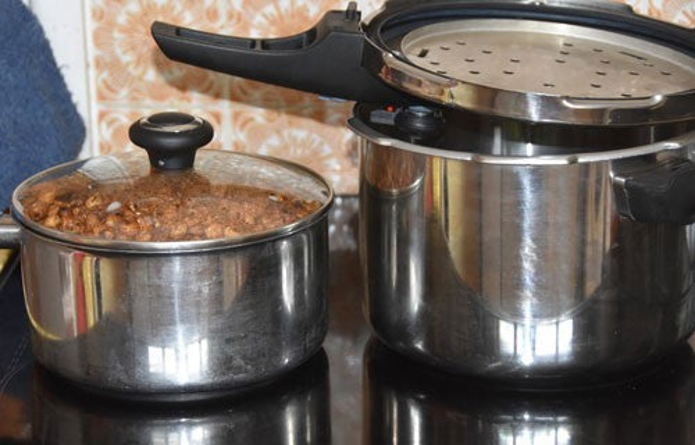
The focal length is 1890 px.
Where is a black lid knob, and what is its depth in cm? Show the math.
Location: (171, 138)
Opposite edges: (128, 135), (211, 139)
Apparent span = √((211 − 128)² + (139 − 135)²) = 83 px
Actual span ≈ 5.5 cm
Distance = focal length × actual span ÷ apparent span = 1890 × 5.5 ÷ 83 = 125.2 cm
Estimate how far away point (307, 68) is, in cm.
127.0
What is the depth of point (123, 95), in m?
1.565
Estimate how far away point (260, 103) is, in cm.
157.0
